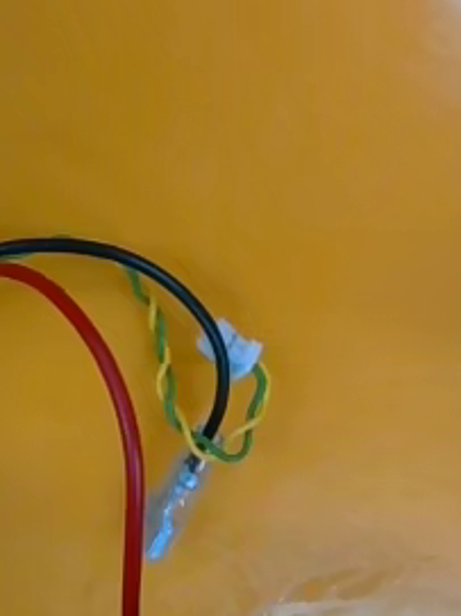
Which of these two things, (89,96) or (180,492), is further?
(180,492)

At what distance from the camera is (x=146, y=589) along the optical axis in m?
0.156

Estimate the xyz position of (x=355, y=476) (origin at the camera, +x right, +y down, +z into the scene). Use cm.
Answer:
(2.0, 2.7, 15.4)

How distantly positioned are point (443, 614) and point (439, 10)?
10.3 centimetres

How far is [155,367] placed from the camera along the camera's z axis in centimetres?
14.3

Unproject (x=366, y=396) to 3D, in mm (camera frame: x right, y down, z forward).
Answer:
(22, 14, 149)

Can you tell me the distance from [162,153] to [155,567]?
7.0 centimetres

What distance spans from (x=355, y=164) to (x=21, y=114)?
0.165 feet

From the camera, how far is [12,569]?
151mm

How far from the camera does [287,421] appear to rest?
0.489ft

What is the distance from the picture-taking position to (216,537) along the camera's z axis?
0.154 metres

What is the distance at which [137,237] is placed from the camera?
0.443 ft

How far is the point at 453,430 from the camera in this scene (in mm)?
154

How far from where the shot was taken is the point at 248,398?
5.76 inches

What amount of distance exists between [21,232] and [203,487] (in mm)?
52

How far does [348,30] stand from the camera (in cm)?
12.9

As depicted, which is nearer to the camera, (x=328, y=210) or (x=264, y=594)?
(x=328, y=210)

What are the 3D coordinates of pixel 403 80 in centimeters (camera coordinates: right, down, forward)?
(2.5, -3.4, 13.3)

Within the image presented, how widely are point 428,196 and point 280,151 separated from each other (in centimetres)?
2.4
